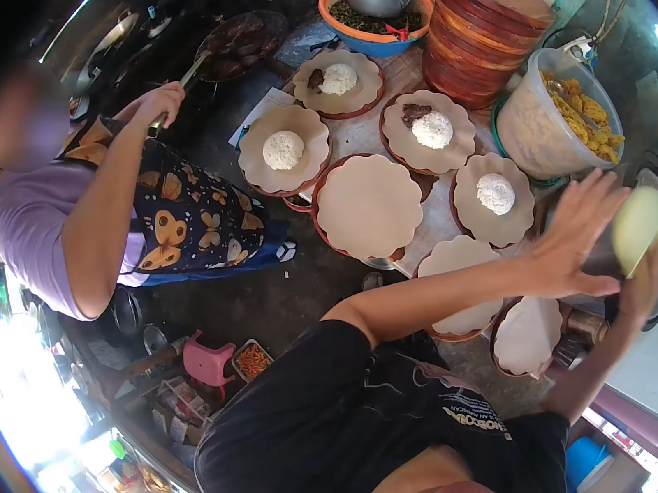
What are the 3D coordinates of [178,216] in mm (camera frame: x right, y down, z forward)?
(-350, -70, 510)

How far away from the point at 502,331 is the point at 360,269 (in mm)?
873

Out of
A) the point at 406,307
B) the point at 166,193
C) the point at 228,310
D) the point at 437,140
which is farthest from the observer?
the point at 228,310

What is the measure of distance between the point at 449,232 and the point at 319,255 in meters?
0.89

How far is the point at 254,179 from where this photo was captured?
2.020ft

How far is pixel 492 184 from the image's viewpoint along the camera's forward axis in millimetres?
501

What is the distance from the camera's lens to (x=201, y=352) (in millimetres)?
1350

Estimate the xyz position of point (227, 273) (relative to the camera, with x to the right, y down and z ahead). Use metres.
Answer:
(-0.397, 0.104, 0.926)

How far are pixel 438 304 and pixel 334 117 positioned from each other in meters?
0.53

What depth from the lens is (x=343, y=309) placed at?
29.7cm

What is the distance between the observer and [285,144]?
565 millimetres

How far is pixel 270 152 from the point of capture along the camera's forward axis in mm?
569

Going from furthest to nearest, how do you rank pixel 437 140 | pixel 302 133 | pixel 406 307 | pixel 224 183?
pixel 224 183, pixel 302 133, pixel 437 140, pixel 406 307

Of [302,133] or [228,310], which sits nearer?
[302,133]

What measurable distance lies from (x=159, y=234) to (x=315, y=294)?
103.9cm

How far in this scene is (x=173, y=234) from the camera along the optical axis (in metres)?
0.51

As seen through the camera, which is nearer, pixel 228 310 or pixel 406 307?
pixel 406 307

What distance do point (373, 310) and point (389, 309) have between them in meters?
0.02

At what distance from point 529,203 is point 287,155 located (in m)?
0.64

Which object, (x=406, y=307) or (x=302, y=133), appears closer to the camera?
(x=406, y=307)

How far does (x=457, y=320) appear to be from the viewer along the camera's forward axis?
55.2 cm

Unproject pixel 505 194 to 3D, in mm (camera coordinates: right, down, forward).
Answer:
(421, -131, 491)

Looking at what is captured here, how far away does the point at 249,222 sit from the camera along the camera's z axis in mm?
855
